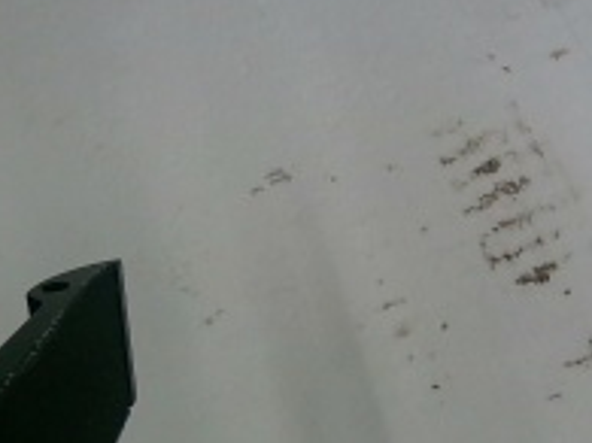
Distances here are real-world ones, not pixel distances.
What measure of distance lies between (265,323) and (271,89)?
9.5 cm

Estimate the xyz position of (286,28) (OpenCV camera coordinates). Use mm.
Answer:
(-3, -80, 278)

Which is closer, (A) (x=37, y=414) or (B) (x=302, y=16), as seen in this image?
(A) (x=37, y=414)

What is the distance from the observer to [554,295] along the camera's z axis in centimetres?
23.6

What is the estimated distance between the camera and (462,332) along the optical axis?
23.3cm

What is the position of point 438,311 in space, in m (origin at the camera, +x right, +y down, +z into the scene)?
(0.052, 0.032, 0.236)

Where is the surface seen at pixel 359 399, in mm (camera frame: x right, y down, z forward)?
(22, 62, 227)

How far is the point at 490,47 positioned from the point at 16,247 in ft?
0.67

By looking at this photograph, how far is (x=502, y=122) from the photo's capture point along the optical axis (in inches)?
10.24

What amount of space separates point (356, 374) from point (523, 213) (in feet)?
0.29

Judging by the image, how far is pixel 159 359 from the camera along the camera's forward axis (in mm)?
235

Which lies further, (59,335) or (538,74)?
(538,74)

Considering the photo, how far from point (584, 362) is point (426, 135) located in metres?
0.10

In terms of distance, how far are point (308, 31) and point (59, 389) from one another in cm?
22.4

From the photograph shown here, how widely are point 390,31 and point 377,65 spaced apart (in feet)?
0.06

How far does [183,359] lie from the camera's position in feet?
0.77

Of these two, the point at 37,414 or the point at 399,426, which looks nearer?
the point at 37,414

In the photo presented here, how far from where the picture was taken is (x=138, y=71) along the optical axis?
0.901 ft

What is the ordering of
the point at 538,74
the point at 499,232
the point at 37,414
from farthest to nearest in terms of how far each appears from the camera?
the point at 538,74 > the point at 499,232 > the point at 37,414

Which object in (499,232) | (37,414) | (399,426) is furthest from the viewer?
(499,232)

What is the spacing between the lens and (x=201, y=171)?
258 mm

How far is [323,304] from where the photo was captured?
0.24 metres

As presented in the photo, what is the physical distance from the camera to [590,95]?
26.3 centimetres
